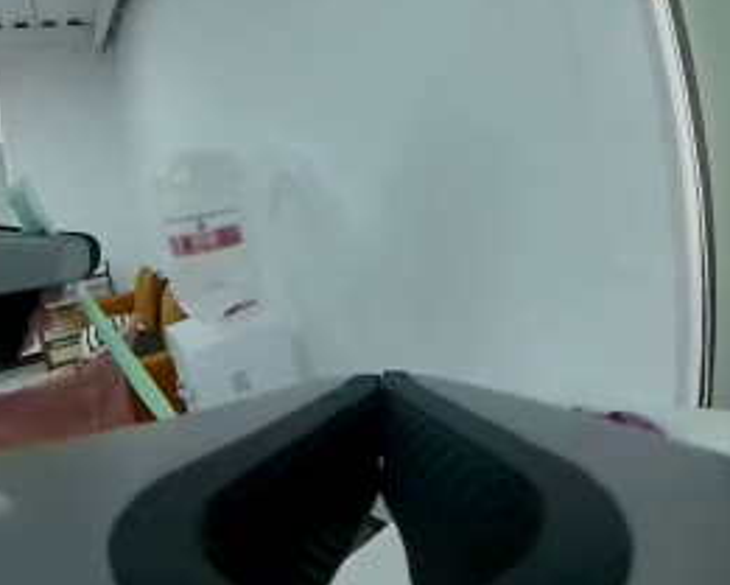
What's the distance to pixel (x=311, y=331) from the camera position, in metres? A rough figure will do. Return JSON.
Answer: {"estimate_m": 1.33}
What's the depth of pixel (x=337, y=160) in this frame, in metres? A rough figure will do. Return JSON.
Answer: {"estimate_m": 0.97}
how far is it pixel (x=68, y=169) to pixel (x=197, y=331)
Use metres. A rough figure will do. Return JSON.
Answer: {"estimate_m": 3.19}
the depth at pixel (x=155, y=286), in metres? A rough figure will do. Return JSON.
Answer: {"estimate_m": 2.76}
